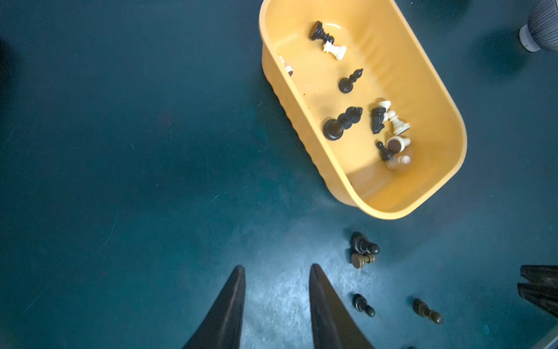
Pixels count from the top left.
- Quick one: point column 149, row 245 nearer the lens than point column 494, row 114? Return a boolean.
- true
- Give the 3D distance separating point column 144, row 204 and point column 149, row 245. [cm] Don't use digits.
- four centimetres
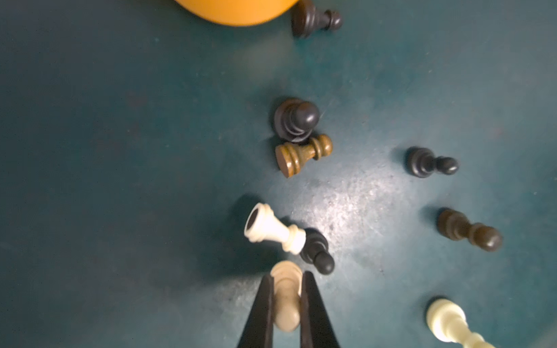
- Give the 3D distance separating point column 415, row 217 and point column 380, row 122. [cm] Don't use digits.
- five centimetres
